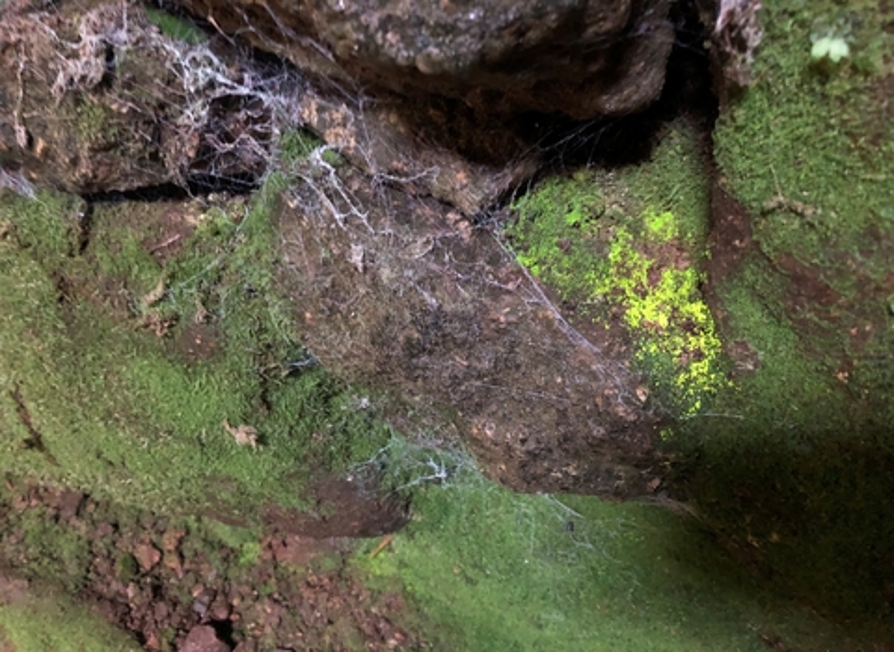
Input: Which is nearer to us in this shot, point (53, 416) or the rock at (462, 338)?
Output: The rock at (462, 338)
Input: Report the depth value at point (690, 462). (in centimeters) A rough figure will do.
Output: 53 centimeters
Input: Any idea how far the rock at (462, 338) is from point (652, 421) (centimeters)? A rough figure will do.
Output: 13 centimeters
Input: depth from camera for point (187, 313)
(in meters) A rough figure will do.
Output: 0.62 meters
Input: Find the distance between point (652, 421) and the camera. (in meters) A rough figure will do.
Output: 0.52 meters
